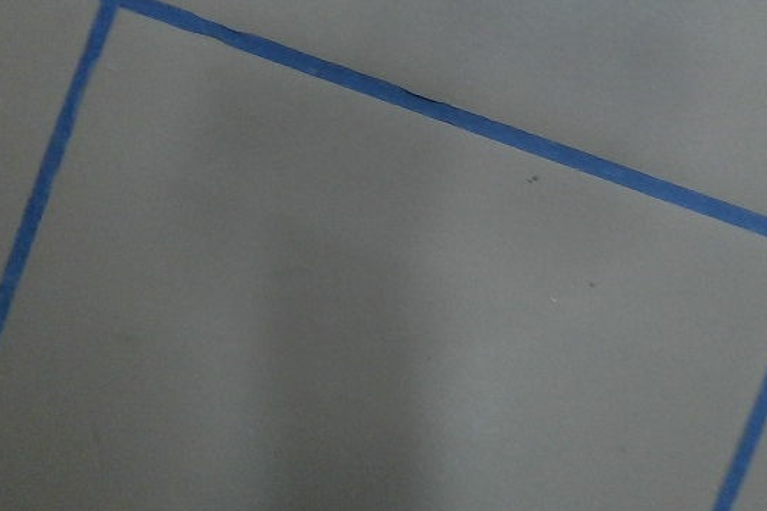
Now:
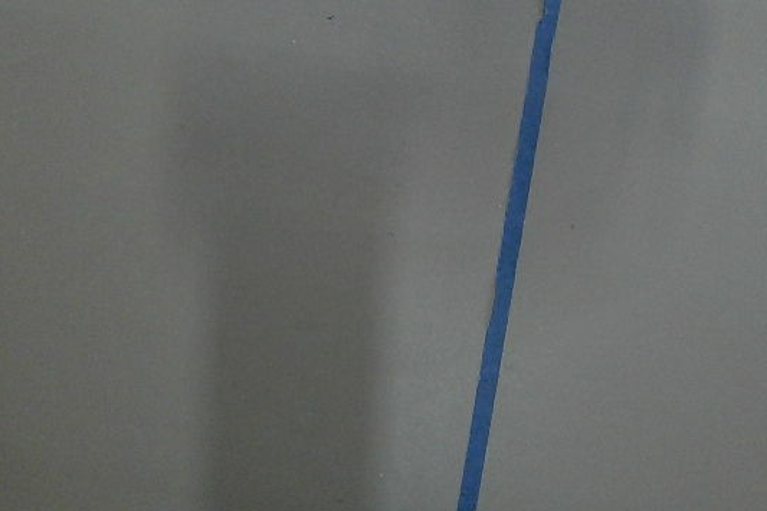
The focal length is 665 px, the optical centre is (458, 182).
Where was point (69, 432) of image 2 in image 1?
out of view
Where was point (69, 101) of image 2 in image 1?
[326, 313]
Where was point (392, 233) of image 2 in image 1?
[607, 495]
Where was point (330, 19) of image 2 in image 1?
[590, 285]
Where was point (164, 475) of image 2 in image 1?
out of view
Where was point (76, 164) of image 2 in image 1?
[320, 374]
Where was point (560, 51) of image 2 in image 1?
out of view
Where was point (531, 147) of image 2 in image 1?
[755, 438]
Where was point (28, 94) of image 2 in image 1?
[287, 299]
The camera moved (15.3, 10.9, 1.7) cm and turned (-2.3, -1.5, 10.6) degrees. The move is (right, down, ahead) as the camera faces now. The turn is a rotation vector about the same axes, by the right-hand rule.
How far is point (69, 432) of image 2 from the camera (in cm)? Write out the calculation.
In image 1: out of view, so can't triangulate
Depth by eye: about 35.8 cm
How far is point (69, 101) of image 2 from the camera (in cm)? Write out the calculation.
In image 1: (326, 313)
Lens distortion: small
Corrected for the turn = (326, 313) rotated by (2.3, 1.5, -10.6) degrees = (368, 305)
Parallax in x = 368 - 69 = 299 px
Pixels from centre = 368 - 458 = -90 px
Depth = (focal length * move right - pixels from centre * move ahead) / parallax = (665 * 15.3 - (-90) * 1.7) / 299 = (10174.5 - (-153)) / 299 = 10327.5 / 299 = 34.5 cm
